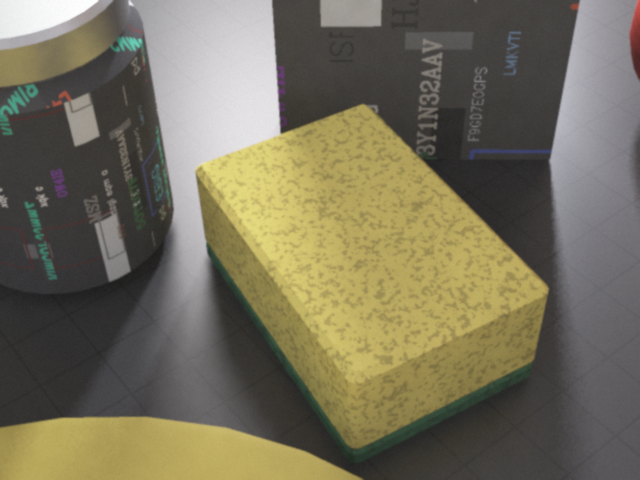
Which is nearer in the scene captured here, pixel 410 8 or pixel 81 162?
pixel 81 162

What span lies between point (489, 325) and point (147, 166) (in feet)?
0.38

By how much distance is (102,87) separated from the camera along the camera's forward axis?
0.881ft

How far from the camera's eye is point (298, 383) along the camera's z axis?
286mm

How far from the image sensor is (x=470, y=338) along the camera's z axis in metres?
0.26

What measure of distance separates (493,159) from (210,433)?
0.16 m

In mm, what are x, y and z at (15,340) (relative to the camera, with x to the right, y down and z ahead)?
(-93, 31, 304)

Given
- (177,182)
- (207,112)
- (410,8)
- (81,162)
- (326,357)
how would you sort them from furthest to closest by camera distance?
1. (207,112)
2. (177,182)
3. (410,8)
4. (81,162)
5. (326,357)

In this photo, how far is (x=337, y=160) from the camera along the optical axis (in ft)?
0.99

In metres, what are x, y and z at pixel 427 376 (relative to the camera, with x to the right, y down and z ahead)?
(0.028, 0.036, 0.259)

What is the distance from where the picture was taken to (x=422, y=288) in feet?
0.86

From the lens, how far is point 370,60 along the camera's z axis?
1.080 feet

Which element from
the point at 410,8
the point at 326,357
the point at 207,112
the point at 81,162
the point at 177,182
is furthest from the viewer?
the point at 207,112

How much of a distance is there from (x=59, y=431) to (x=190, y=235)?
9.5 centimetres

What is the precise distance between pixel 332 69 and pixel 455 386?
12.0 cm

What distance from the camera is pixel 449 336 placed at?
254 millimetres

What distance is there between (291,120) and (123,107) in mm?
83

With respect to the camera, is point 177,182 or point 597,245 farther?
point 177,182

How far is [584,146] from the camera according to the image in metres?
0.36

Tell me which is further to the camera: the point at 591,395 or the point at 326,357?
the point at 591,395

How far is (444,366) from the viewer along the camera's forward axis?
26.0 centimetres

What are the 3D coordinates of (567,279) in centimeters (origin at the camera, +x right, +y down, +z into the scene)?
(7.9, 1.3, 31.7)
